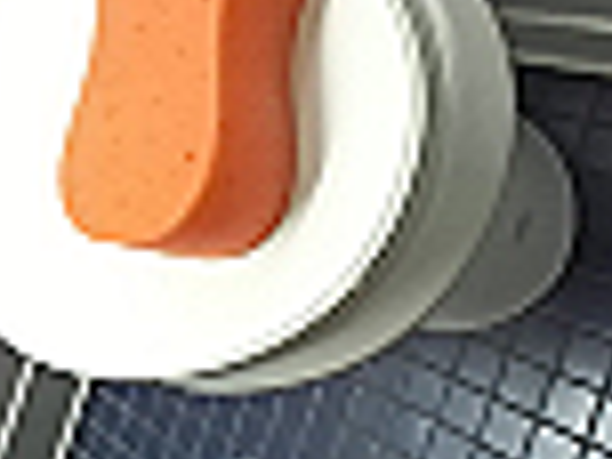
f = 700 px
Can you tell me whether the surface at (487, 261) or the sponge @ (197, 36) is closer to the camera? the sponge @ (197, 36)
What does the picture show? An orange sponge sits on a round white surface, with a grey rounded part beside it and a dark grid-patterned surface below.
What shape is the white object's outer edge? Round, like a circle
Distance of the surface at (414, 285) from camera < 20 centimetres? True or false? false
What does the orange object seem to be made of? Foam
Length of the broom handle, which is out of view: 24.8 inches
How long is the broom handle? The broom handle is 24.8 inches long.
